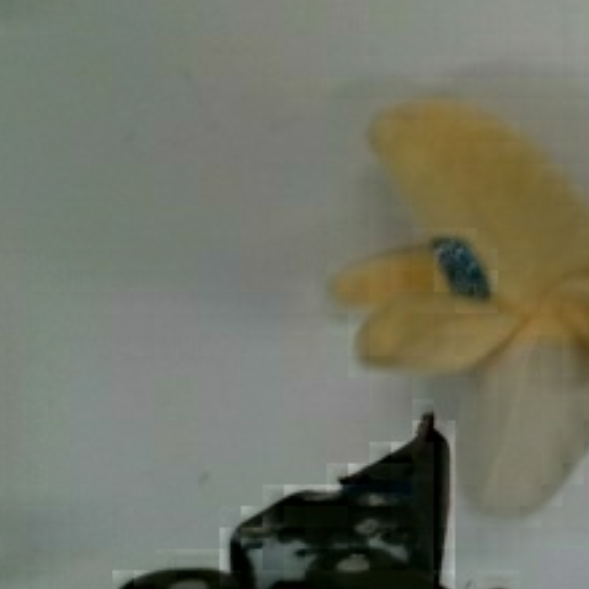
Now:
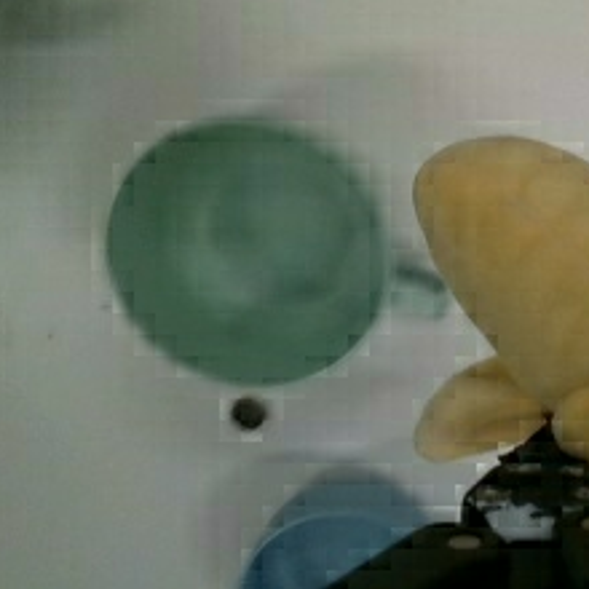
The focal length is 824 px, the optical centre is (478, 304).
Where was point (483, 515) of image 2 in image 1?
on the gripper
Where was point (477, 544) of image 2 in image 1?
on the gripper
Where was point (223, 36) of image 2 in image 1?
out of view
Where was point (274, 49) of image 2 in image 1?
out of view
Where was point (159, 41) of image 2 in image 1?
out of view
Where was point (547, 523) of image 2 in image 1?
on the gripper
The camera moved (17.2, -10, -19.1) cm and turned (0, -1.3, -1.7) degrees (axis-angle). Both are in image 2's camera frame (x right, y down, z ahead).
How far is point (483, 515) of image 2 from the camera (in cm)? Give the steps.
In image 1: it moves with the camera, so can't triangulate
Depth ≈ 12.0 cm
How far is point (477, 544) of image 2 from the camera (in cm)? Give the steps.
In image 1: it moves with the camera, so can't triangulate
Depth ≈ 10.8 cm
